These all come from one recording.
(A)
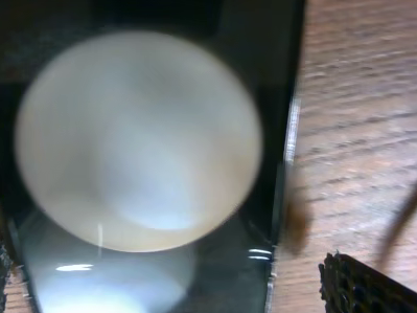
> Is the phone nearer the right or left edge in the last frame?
left
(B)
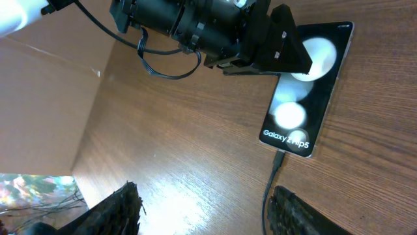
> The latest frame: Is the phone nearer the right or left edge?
right
